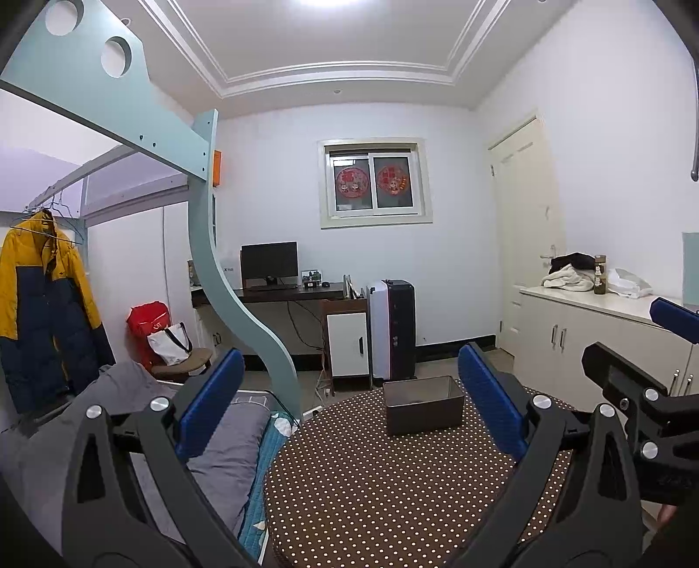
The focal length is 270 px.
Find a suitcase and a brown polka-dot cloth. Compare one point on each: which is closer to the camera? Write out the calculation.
Suitcase: at (393, 331), depth ≈ 190.7 cm
Brown polka-dot cloth: at (371, 489), depth ≈ 28.6 cm
Compare the depths: 28.6 < 190.7
Closer: brown polka-dot cloth
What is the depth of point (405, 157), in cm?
247.1
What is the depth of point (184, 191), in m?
0.88
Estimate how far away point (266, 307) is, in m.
2.41
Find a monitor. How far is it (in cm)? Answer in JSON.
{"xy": [268, 264], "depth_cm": 228.0}
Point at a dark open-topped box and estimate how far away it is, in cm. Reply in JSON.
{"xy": [422, 403], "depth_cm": 41.0}
